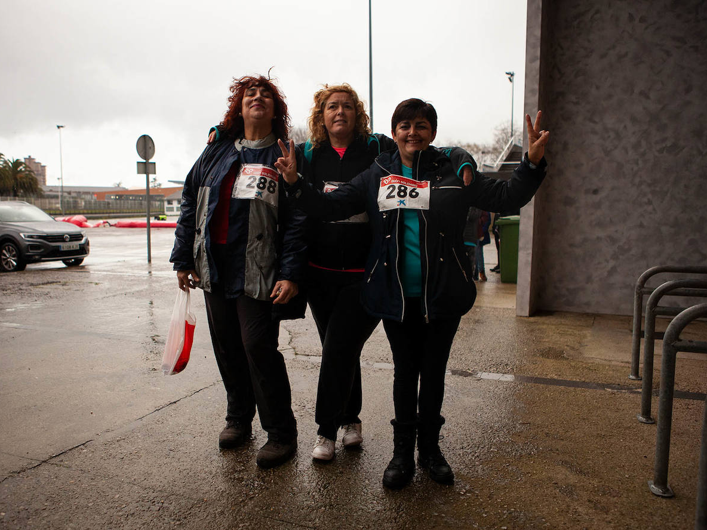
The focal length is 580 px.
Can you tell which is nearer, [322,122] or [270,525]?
[270,525]

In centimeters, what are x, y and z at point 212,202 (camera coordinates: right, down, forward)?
(-76, -34, 311)

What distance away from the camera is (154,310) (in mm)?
7630

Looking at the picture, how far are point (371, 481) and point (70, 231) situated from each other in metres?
12.3

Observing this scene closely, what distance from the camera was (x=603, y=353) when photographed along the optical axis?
5336 millimetres

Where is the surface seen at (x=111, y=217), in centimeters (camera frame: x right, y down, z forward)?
(-2194, -430, 5169)

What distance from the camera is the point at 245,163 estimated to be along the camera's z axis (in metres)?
3.17

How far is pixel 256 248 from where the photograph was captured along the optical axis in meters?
3.08

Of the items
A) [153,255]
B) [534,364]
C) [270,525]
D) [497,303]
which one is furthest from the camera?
[153,255]

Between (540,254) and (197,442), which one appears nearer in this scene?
(197,442)

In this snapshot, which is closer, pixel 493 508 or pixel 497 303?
pixel 493 508

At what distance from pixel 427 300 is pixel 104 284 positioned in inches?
340

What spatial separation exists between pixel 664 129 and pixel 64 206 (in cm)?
5557

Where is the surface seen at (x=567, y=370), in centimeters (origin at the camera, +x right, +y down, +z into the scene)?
(174, 86, 479)

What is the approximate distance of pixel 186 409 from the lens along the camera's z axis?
3838 millimetres

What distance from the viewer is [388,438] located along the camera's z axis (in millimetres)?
3399

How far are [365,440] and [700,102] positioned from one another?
5780 millimetres

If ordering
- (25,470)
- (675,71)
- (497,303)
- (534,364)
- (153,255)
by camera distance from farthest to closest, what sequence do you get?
(153,255) → (497,303) → (675,71) → (534,364) → (25,470)

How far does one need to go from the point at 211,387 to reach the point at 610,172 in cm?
531

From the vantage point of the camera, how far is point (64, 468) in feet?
9.63

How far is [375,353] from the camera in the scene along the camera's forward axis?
541 cm

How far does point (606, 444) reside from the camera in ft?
10.8

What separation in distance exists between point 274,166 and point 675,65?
5.75 meters
